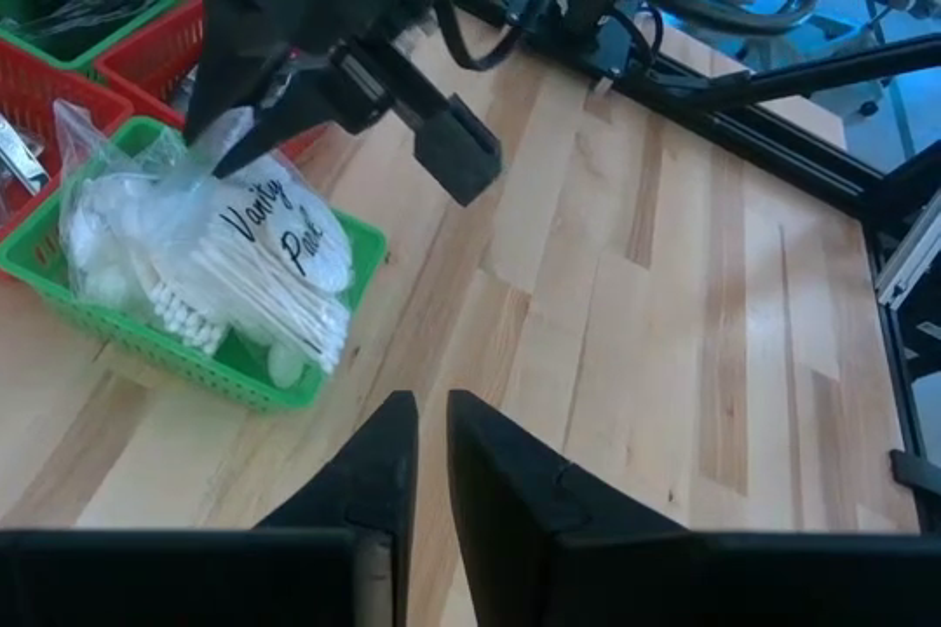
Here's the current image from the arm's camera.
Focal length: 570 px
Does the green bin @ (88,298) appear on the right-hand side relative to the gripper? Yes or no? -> no
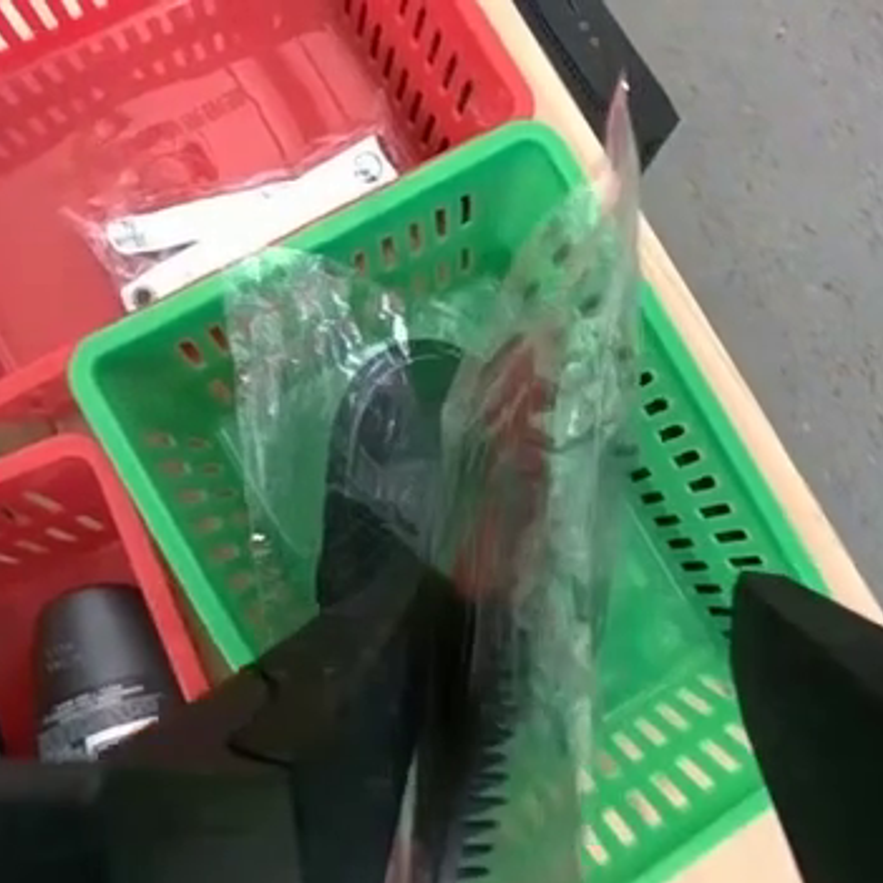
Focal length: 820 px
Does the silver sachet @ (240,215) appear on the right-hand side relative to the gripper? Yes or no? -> no
